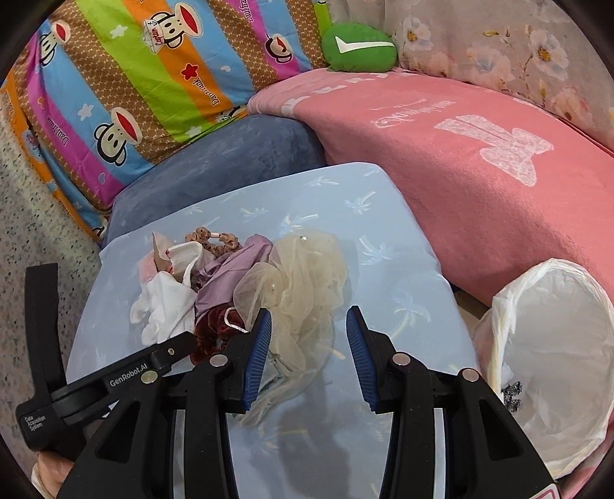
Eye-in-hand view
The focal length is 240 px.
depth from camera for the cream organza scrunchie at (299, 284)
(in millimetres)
181 millimetres.

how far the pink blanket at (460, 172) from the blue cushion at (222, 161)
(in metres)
0.579 metres.

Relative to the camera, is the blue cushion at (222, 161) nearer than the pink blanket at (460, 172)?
No.

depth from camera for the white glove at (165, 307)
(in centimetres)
21.1 centimetres.

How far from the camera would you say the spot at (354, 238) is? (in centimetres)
28.5 centimetres.

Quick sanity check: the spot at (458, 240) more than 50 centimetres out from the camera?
No.

